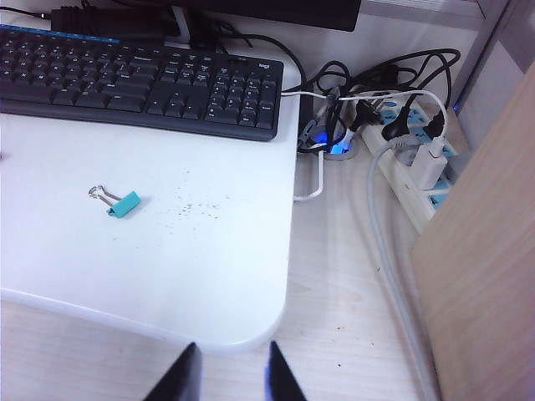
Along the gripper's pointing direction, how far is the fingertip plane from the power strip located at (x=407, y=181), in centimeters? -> 33.6 cm
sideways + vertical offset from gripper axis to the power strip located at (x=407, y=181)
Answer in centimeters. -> 16.2 cm to the right and 13.6 cm down
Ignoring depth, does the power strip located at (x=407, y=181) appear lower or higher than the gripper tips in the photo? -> higher
